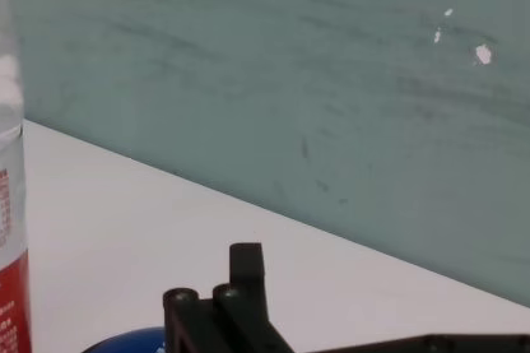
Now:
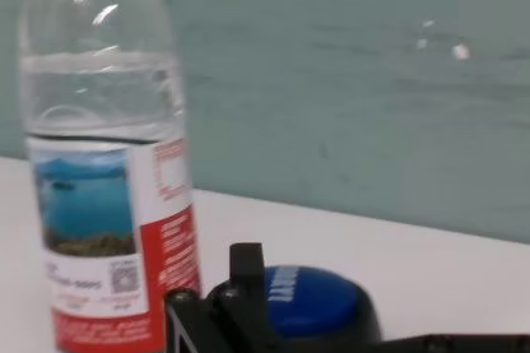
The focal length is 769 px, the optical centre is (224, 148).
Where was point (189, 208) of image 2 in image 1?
[8, 269]
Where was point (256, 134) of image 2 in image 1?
[234, 117]
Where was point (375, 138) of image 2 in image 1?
[367, 146]
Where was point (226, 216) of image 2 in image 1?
[182, 211]
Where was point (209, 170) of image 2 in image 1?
[180, 148]
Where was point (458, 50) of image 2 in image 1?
[480, 52]
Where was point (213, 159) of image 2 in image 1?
[185, 138]
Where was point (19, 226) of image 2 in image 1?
out of view
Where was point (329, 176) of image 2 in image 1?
[309, 181]
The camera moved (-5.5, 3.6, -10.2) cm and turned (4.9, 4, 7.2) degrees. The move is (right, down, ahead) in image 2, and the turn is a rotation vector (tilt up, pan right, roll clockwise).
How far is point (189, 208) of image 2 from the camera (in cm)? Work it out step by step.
In image 1: (8, 269)
Lens distortion: small
Corrected for the turn = (8, 269) rotated by (-4.9, -4, -7.2) degrees = (-34, 372)
Parallax in x = -34 - 189 = -223 px
Pixels from centre = -34 - 224 = -258 px
Depth = (focal length * move right - pixels from centre * move ahead) / parallax = (769 * (-5.5) - (-258) * (-10.2)) / (-223) = (-4229.5 - 2631.6) / (-223) = -6861.1 / (-223) = 30.8 cm
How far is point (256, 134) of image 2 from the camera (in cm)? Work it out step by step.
In image 1: (234, 117)
Lens distortion: small
Corrected for the turn = (234, 117) rotated by (-4.9, -4, -7.2) degrees = (181, 185)
Parallax in x = 181 - 256 = -75 px
Pixels from centre = 181 - 224 = -43 px
Depth = (focal length * move right - pixels from centre * move ahead) / parallax = (769 * (-5.5) - (-43) * (-10.2)) / (-75) = (-4229.5 - 438.6) / (-75) = -4668.1 / (-75) = 62.2 cm
